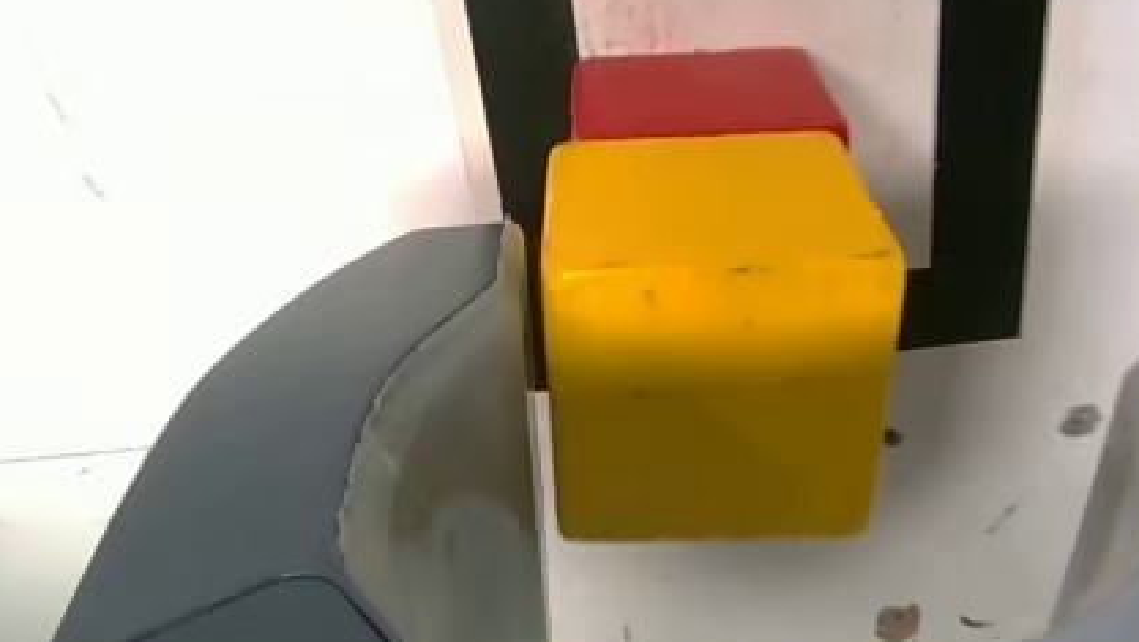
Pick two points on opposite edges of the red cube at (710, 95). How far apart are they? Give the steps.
Actual size ≈ 4.0 cm
Endpoints: (571, 93), (834, 98)
Apparent size = √((834 - 571)² + (98 - 93)²) = 263 px
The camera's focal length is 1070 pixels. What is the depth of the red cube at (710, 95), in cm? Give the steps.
Depth = focal length · actual size / apparent size = 1070 · 4.0 / 263 = 16.3 cm
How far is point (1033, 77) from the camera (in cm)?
18.5
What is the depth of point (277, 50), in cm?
18.9
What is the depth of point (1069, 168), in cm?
19.3
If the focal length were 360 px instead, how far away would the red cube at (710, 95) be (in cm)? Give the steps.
Depth = focal length · actual size / apparent size = 360 · 4.0 / 263 = 5.5 cm
